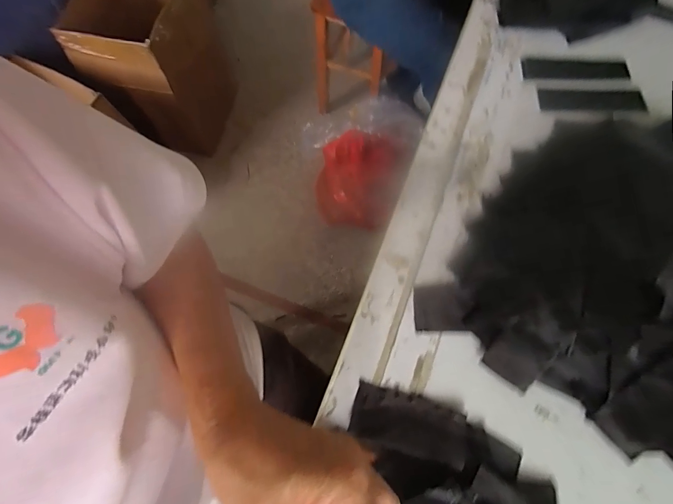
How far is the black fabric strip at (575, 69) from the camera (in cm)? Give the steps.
Opposite edges: (521, 68), (628, 69)
True size ≈ 16.2 cm
Apparent size = √((628 − 521)² + (69 − 68)²) = 107 px
Focal length ≈ 350 px
Depth = focal length × true size ÷ apparent size = 350 × 16.2 ÷ 107 = 53.0 cm
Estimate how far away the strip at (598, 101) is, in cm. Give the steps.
Opposite edges: (538, 100), (644, 100)
True size ≈ 15.5 cm
Apparent size = 644 − 538 = 106 px
Depth = focal length × true size ÷ apparent size = 350 × 15.5 ÷ 106 = 51.2 cm
